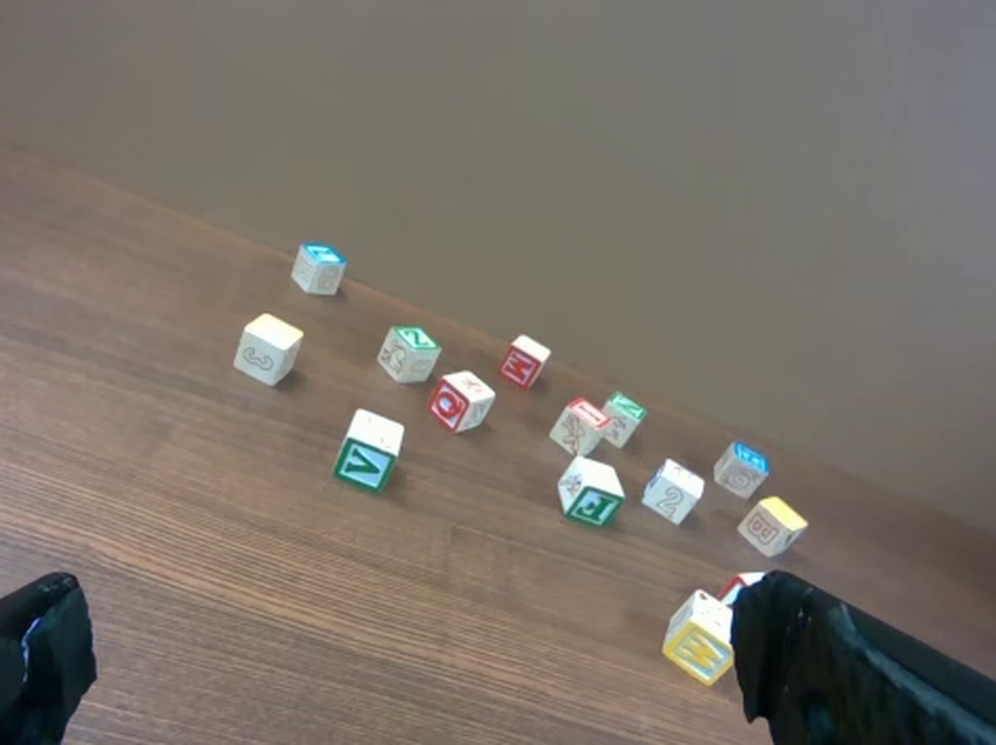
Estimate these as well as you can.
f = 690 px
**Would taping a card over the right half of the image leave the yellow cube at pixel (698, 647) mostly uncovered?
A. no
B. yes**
A

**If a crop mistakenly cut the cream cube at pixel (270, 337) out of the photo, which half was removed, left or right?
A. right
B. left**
B

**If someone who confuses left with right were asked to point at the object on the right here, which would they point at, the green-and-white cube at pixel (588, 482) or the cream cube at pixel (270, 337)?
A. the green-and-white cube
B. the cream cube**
B

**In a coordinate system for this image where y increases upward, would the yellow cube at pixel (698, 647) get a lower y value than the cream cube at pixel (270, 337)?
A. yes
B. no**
A

